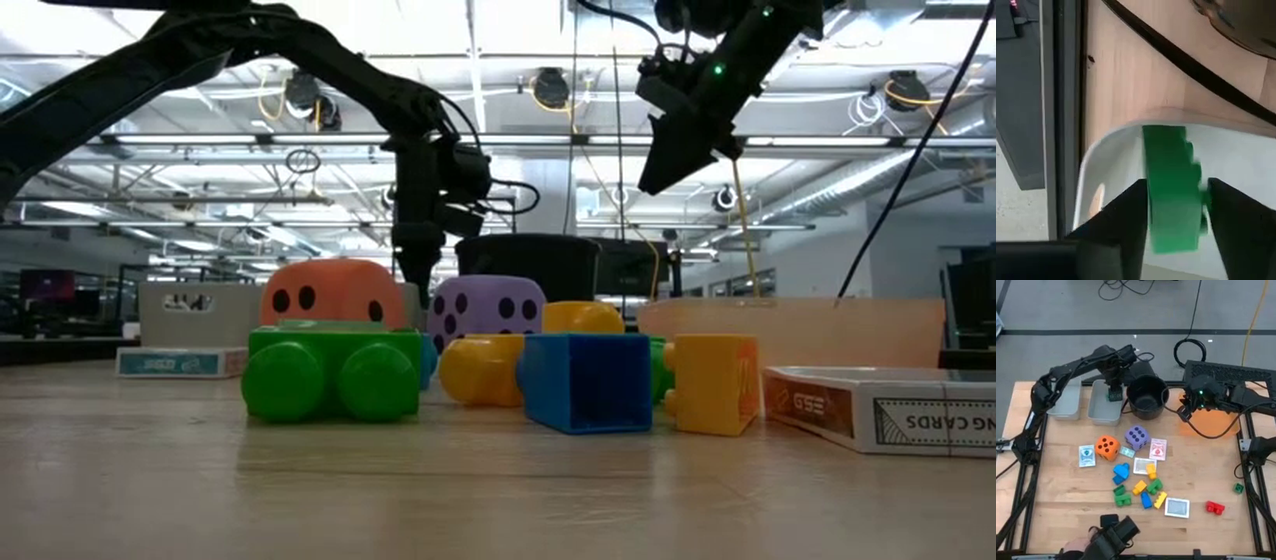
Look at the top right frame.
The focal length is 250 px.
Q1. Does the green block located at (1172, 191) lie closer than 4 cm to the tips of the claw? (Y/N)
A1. Y.

